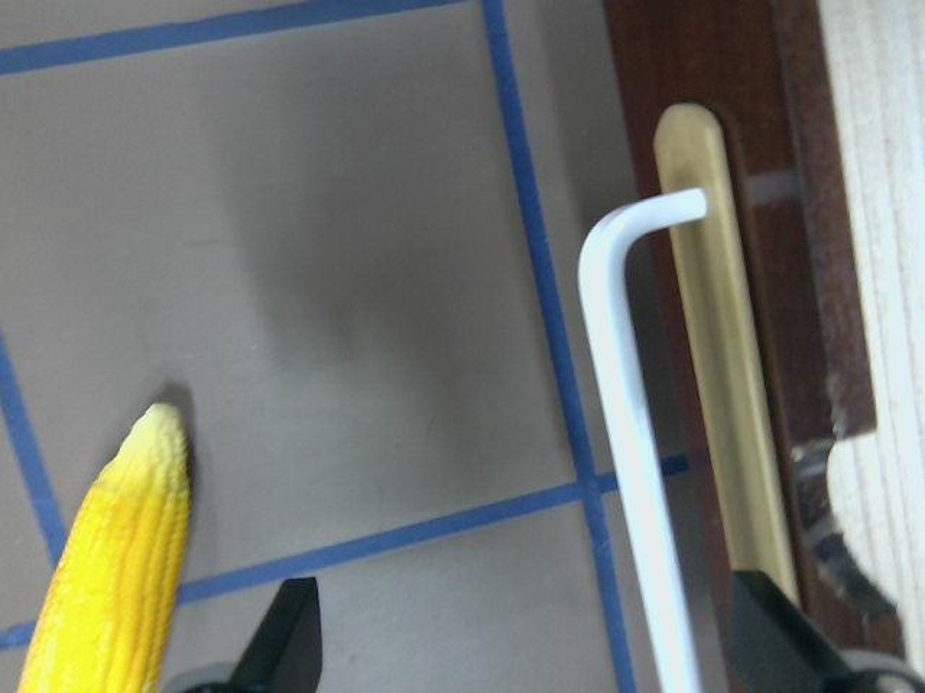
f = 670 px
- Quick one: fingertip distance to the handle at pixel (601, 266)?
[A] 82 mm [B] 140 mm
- A
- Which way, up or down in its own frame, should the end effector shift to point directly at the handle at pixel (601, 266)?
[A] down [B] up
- B
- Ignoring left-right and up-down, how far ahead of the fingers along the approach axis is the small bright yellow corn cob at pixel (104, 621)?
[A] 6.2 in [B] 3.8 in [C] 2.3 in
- B
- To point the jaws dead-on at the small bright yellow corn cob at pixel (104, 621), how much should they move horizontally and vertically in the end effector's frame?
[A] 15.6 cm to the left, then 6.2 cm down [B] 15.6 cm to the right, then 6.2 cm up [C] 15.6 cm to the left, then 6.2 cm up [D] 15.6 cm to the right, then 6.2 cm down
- A
